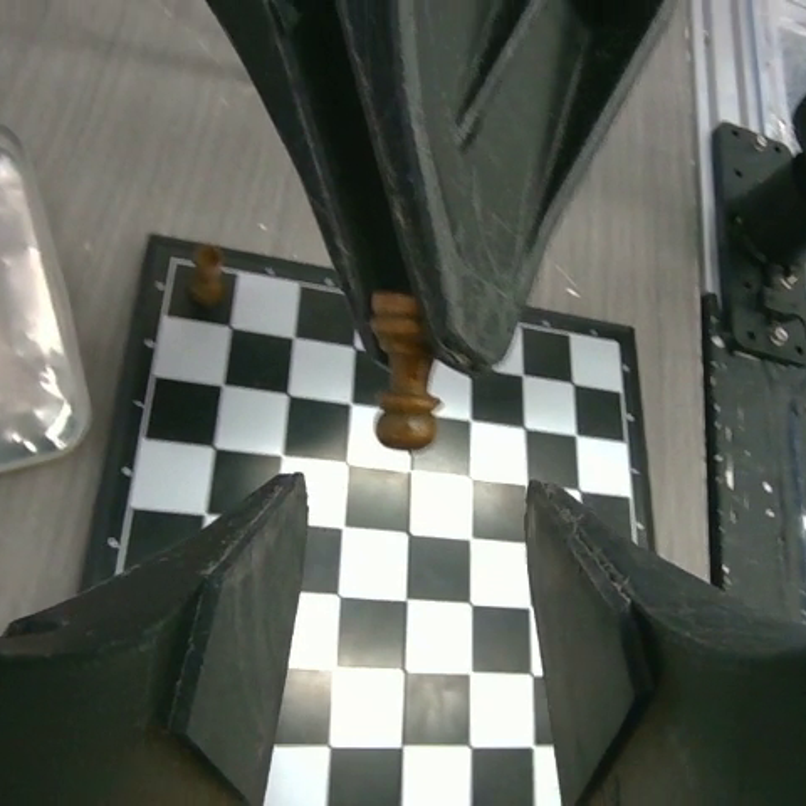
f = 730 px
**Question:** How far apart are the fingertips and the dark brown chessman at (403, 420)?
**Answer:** 2.9 cm

